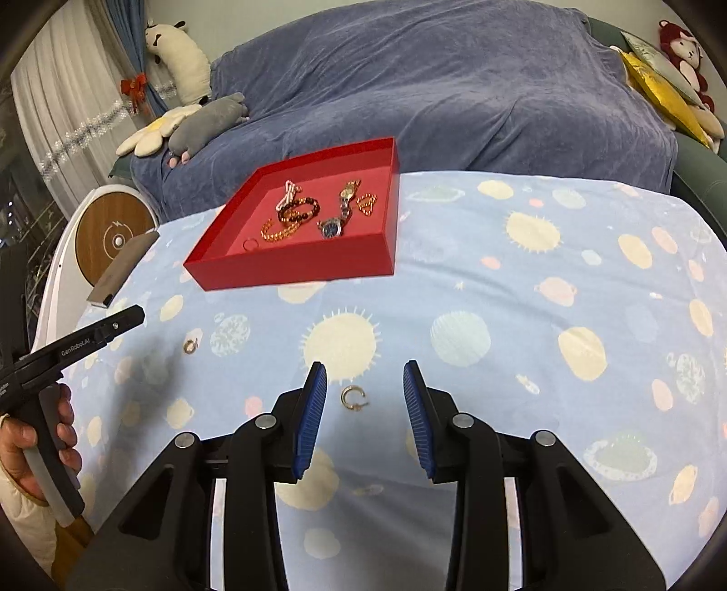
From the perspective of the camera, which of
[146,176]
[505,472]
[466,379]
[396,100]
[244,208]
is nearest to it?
[505,472]

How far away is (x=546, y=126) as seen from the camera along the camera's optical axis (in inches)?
21.74

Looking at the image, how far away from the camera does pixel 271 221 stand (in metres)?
0.372

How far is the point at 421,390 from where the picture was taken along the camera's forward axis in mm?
95

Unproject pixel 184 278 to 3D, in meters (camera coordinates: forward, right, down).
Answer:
(0.350, -0.263, -0.024)

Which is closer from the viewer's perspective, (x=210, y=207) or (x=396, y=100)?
(x=396, y=100)

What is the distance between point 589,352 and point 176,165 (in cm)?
145.4

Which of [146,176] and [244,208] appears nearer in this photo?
[244,208]

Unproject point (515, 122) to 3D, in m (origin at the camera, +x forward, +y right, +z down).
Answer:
(0.584, 0.423, -0.482)

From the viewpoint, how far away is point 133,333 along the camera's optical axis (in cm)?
30.4

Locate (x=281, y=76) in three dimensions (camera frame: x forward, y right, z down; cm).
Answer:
(102.9, -41.0, -108.3)

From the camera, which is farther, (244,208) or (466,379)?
(244,208)

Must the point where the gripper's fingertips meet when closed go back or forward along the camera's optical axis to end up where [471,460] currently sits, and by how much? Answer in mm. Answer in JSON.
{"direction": "back", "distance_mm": 71}

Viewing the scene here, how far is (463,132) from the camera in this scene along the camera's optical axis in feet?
2.095

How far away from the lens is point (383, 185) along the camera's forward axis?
0.367m

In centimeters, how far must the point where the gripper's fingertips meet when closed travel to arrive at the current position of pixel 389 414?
6.7

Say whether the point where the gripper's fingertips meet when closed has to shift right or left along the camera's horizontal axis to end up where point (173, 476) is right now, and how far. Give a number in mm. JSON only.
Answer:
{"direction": "left", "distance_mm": 53}

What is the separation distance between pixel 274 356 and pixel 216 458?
0.556ft

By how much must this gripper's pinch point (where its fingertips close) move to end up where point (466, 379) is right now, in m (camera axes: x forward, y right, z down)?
(0.050, 0.071, 0.022)

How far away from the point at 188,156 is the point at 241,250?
986 mm

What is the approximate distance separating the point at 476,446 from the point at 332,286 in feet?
0.712

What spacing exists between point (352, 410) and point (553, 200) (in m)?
0.332

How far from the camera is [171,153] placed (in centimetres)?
96.0

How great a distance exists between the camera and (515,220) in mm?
270

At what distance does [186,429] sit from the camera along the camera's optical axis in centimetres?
19.5

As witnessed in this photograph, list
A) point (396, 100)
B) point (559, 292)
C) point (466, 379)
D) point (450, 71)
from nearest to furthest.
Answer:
point (466, 379) → point (559, 292) → point (396, 100) → point (450, 71)

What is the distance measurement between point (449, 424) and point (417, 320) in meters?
0.148
